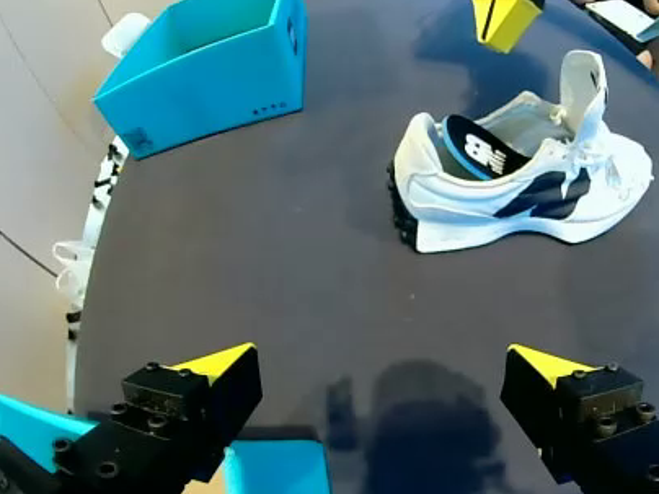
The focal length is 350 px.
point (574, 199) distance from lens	246 millimeters
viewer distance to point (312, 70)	512 millimeters
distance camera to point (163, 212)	429 millimeters
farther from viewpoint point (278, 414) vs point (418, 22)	point (418, 22)
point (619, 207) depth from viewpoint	242 millimeters
